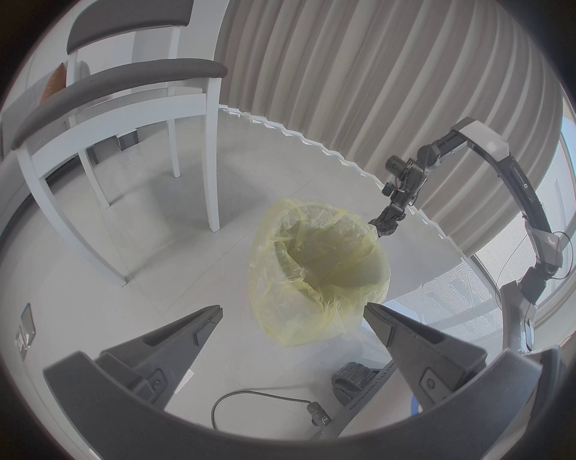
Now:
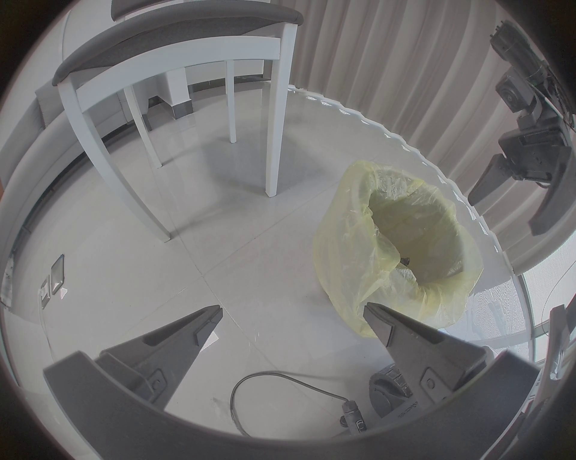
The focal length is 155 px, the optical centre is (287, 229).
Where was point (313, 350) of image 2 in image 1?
[274, 365]
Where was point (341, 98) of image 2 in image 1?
[283, 120]
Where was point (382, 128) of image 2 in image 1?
[321, 147]
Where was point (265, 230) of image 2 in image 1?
[213, 263]
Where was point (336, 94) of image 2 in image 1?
[279, 117]
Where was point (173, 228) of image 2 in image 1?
[128, 273]
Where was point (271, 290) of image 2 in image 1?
[226, 319]
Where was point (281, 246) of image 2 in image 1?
[230, 277]
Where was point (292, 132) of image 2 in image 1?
[234, 162]
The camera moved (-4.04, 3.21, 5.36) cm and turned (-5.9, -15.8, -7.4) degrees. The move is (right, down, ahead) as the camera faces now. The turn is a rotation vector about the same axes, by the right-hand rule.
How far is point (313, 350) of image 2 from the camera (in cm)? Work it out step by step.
Same point in image 1: (274, 365)
Lens distortion: too large to triangulate
Estimated depth: about 28.2 cm
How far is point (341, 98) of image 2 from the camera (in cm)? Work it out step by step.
Same point in image 1: (283, 120)
Lens distortion: too large to triangulate
Estimated depth: about 109.2 cm
